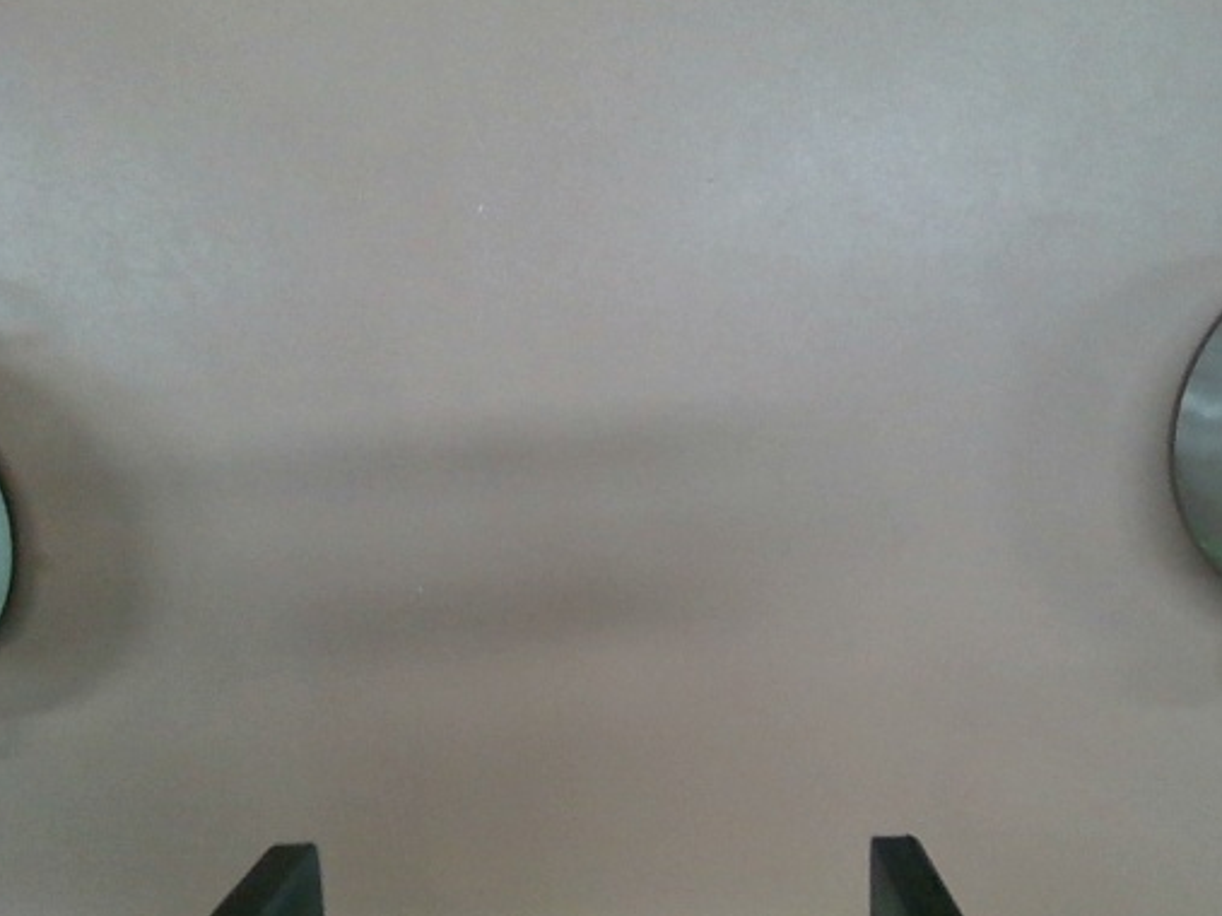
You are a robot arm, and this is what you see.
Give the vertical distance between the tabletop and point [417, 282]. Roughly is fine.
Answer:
0 cm
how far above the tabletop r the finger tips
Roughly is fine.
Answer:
42 cm
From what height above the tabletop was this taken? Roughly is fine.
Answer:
56 cm
